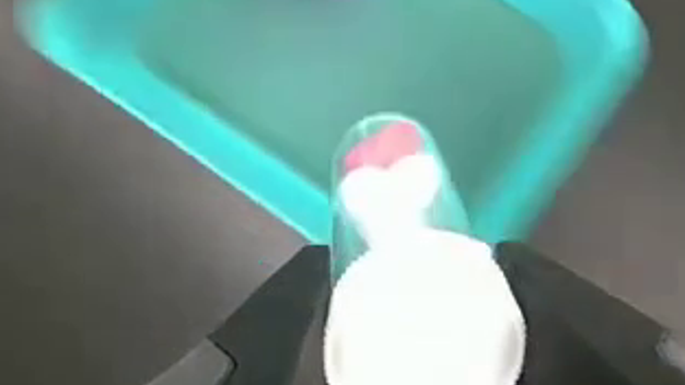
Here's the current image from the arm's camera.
1. between pixel (279, 169) and pixel (565, 106) which is further from camera
pixel (279, 169)
2. What's the z-distance of pixel (408, 171) from the camera?
approximately 11.3cm
3. What's the distance from my viewpoint to pixel (244, 77)?
approximately 30.9cm
4. What is the distance between the camera and pixel (637, 206)?
approximately 29.2cm
5. Estimate the camera's range to pixel (491, 1).
approximately 29.1cm
6. How far back from the lens is pixel (121, 127)?
approximately 32.0cm
7. How far is pixel (244, 77) located from pixel (121, 127)?
approximately 6.1cm
8. I need the actual distance from pixel (637, 206) to pixel (491, 1), not the on-screen one.
approximately 10.4cm
